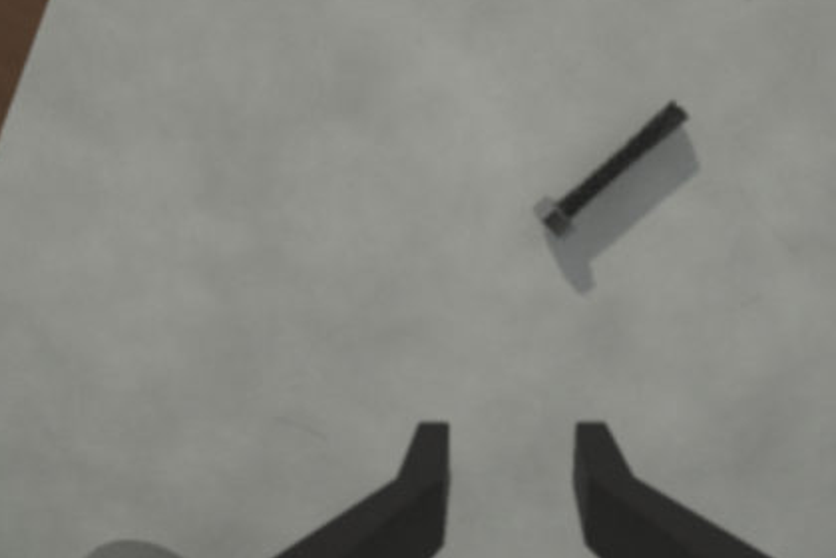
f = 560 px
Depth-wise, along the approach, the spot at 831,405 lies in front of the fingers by 103 mm.
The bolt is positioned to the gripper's right.
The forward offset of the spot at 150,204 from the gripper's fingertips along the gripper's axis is 118 mm.
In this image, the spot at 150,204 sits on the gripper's left.
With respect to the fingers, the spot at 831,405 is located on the right.
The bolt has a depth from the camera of 200 mm.
